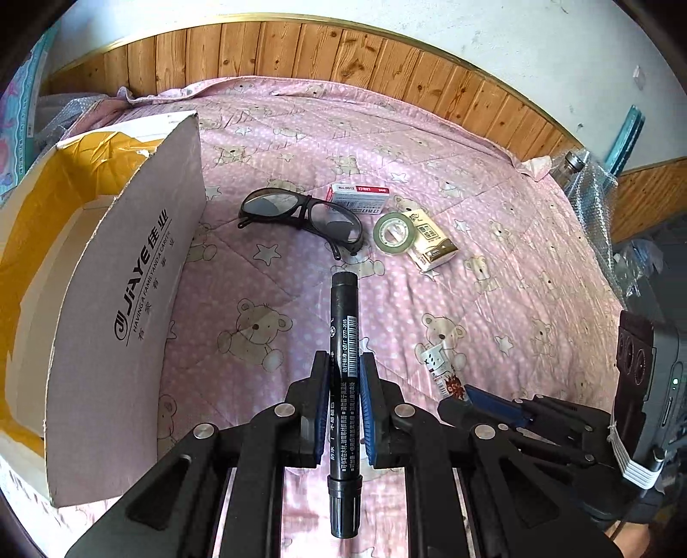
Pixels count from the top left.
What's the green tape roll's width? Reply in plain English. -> The green tape roll: about 4.8 centimeters.
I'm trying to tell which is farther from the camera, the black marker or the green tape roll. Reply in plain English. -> The green tape roll is the farther one.
